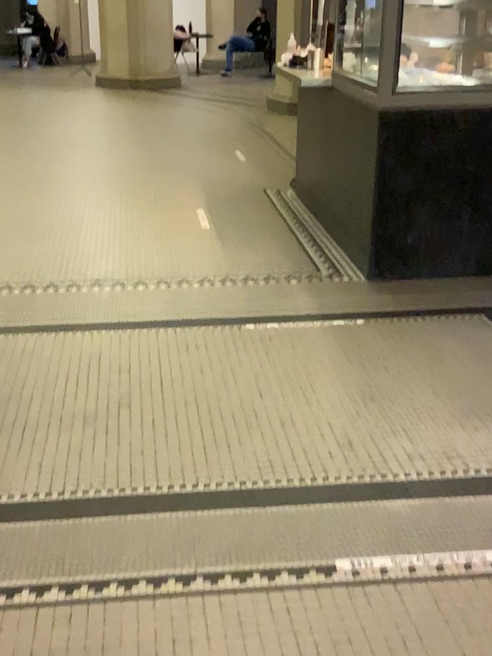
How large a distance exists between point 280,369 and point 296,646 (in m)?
1.76

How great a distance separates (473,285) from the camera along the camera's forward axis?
4918mm

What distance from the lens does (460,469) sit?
9.98ft

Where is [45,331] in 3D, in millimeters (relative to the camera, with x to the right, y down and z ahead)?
(-959, 16, 4233)

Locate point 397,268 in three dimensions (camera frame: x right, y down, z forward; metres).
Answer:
(0.84, -0.33, 4.99)

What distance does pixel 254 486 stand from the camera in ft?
9.64

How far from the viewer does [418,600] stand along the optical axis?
2.40 meters

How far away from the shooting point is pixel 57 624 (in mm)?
2276

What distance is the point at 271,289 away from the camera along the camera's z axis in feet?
15.6

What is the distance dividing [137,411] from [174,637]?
1.33m

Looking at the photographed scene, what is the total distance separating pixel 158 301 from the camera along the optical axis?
4615mm

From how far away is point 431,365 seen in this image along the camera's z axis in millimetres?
3930

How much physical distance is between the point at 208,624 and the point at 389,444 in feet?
3.83

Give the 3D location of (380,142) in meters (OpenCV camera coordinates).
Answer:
(0.72, -1.00, 4.86)

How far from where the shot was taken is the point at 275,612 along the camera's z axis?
2.34 meters

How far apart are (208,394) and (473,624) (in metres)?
1.59
